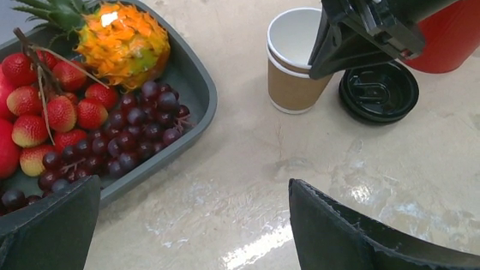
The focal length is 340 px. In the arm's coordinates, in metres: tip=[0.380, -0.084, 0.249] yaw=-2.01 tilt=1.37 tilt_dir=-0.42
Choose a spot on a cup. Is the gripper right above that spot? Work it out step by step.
Cup: at (295, 65)
Going straight down, the gripper lands at: (218, 266)
Offset right in the picture: about 0.085 m
Offset up in the picture: about 0.172 m
Picture right, in the arm's axes = (cos(yaw), sin(yaw)) = (cos(-2.01), sin(-2.01)) = (-0.425, -0.905)
Picture up, in the arm's axes = (-sin(yaw), cos(yaw)) = (0.905, -0.425)
Move = offset right * picture right + offset up * picture up = 0.085 * (-0.425, -0.905) + 0.172 * (0.905, -0.425) = (0.120, -0.150) m
New position = tip + move = (0.380, -0.084) + (0.120, -0.150) = (0.500, -0.234) m
Distance to move = sqrt(0.120^2 + (-0.150)^2) = 0.192 m
Lined up (within 0.02 m)? 0.192 >= 0.02, so no
